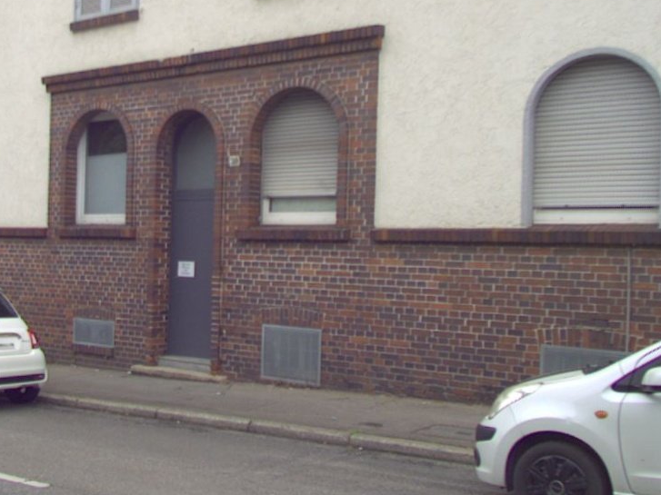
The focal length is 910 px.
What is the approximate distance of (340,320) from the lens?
1132 centimetres

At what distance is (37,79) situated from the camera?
1422 centimetres

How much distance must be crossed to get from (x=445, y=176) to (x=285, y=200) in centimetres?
230

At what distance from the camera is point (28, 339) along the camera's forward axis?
10415 millimetres

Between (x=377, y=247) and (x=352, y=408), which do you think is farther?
(x=377, y=247)

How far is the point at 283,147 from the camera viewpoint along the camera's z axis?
473 inches

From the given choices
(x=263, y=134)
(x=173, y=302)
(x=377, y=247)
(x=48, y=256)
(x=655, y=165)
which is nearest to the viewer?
(x=655, y=165)

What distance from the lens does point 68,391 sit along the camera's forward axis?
11.3 m

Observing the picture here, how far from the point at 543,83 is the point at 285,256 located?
3600 mm

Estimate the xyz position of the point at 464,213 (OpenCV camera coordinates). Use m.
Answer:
(1.43, -0.36, 10.62)

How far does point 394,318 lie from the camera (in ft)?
35.9

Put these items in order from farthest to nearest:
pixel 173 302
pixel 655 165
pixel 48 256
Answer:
1. pixel 48 256
2. pixel 173 302
3. pixel 655 165

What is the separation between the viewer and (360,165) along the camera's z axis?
1121 centimetres

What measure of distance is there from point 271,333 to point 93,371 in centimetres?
337

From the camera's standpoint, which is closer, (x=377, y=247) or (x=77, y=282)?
(x=377, y=247)

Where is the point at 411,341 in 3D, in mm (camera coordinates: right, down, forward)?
(892, 1060, 10865)

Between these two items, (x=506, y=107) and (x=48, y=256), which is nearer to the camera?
(x=506, y=107)

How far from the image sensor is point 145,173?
42.4 ft

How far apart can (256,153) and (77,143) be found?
3.47 metres

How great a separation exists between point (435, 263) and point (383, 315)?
865 mm

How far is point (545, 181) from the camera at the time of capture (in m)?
10.4

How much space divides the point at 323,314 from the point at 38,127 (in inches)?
236

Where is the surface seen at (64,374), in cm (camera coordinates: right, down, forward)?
(-388, 183, 1284)
